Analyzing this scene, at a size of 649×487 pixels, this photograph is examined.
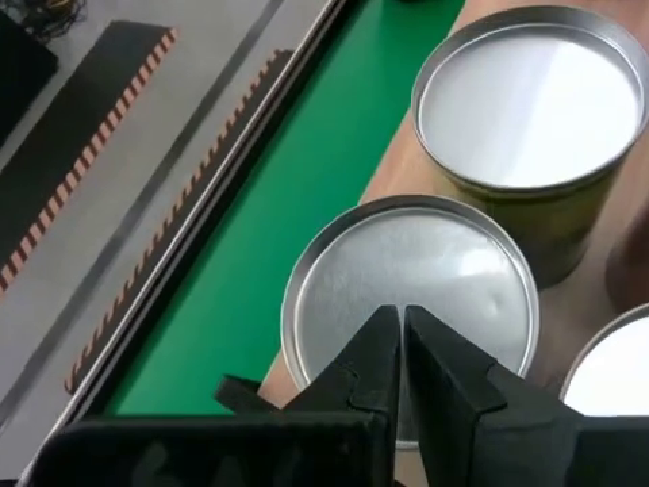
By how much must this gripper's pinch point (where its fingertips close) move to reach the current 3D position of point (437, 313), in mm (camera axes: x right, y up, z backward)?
(10, 2, -2)

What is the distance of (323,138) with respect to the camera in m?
0.453

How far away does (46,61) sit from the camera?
7.071 ft

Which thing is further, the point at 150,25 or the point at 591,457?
the point at 150,25

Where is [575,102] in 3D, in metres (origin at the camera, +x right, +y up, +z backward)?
(0.071, 0.040, -0.118)

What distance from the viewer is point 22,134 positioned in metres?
2.117

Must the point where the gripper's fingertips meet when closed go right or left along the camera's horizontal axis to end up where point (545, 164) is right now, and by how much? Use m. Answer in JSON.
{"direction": "right", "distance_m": 0.041}

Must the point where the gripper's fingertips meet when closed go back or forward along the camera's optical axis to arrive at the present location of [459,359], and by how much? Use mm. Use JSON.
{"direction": "back", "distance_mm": 35}

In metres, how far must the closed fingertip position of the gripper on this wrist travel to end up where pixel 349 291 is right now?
0.020

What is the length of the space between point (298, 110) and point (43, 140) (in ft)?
6.577

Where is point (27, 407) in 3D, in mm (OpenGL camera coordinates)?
(-981, -546, -1522)

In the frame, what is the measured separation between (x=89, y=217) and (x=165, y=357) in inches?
61.30

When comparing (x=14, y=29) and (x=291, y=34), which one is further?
(x=14, y=29)

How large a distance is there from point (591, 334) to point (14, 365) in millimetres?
1907

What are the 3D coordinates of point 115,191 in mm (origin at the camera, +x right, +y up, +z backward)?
(-809, 202, -1775)

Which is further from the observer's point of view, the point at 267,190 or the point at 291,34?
the point at 291,34

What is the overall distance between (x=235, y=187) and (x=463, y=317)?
1.257 feet

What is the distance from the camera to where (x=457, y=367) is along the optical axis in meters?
0.070

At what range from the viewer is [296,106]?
0.483 metres

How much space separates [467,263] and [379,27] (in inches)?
17.56

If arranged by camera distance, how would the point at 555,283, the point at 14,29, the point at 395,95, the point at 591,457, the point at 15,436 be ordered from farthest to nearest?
the point at 14,29 → the point at 15,436 → the point at 395,95 → the point at 555,283 → the point at 591,457

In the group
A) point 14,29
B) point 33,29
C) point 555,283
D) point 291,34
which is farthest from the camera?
point 33,29

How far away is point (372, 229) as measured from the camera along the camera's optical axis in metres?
0.126

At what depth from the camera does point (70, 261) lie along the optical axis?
5.600 feet

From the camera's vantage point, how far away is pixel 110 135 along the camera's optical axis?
1917 millimetres

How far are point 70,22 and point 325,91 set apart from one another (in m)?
2.512

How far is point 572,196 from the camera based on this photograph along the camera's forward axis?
116 mm
